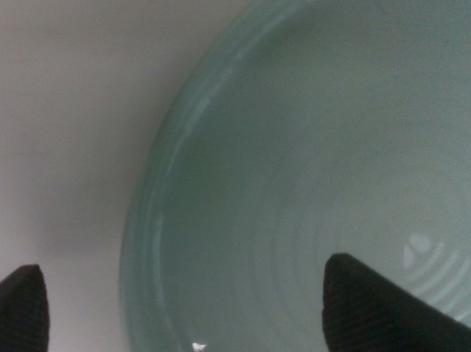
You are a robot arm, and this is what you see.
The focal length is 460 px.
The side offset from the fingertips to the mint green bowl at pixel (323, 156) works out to 4cm right.
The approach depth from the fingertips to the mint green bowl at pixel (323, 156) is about 4cm.
